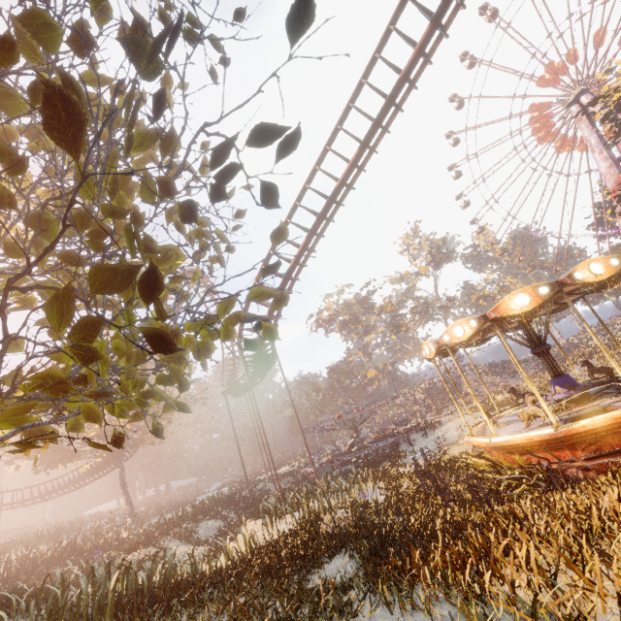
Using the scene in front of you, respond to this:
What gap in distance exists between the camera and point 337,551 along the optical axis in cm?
774

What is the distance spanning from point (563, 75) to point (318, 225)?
47.2 metres

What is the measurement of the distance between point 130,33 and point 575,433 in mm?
11348

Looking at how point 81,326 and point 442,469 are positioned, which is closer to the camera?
point 81,326

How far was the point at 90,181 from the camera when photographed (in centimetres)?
174

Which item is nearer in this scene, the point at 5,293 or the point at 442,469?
the point at 5,293

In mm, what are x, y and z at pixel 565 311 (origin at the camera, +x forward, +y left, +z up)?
(71000, -58242, -333)

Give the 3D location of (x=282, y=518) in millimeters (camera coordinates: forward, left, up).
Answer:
(14180, 1263, -9505)

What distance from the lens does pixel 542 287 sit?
29.0 ft

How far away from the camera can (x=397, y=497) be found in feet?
42.2

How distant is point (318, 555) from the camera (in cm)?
820

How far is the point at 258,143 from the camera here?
5.28ft

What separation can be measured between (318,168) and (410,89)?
495 cm

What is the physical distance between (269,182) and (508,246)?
91582mm

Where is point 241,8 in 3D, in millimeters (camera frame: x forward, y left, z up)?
(2090, 467, 2034)

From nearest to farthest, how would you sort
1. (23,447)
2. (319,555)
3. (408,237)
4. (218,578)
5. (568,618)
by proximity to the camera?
1. (23,447)
2. (568,618)
3. (218,578)
4. (319,555)
5. (408,237)

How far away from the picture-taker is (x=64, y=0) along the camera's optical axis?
1.68 m

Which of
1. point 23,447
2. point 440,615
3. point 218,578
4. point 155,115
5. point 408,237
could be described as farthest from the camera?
point 408,237

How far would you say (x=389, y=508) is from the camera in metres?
10.6

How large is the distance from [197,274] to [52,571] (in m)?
25.3

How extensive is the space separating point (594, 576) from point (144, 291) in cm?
503

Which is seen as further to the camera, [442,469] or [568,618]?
[442,469]

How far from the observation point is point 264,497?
2627cm
